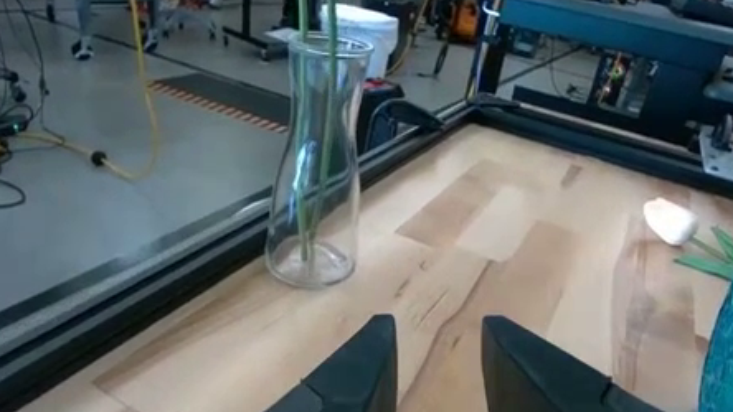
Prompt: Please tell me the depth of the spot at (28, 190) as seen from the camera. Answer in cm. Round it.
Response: 205 centimetres

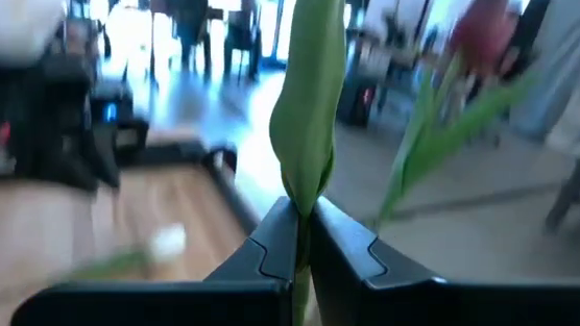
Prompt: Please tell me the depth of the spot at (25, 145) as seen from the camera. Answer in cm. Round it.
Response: 29 centimetres

